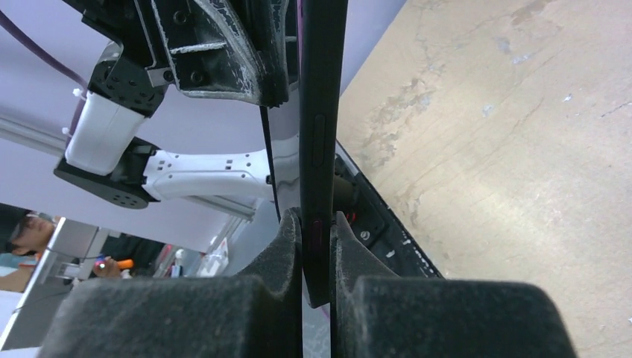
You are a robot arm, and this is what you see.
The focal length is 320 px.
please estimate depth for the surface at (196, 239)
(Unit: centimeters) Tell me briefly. The estimated depth of the surface at (196, 239) from the camera is 98 cm.
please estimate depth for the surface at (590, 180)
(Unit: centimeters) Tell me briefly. The estimated depth of the surface at (590, 180) from the camera is 29 cm.
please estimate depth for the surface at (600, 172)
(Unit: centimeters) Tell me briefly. The estimated depth of the surface at (600, 172) from the camera is 28 cm.
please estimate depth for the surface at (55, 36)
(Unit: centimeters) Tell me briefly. The estimated depth of the surface at (55, 36) from the camera is 53 cm.
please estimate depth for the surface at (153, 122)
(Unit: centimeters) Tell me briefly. The estimated depth of the surface at (153, 122) from the camera is 66 cm.
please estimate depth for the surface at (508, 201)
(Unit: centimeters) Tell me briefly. The estimated depth of the surface at (508, 201) from the camera is 34 cm.
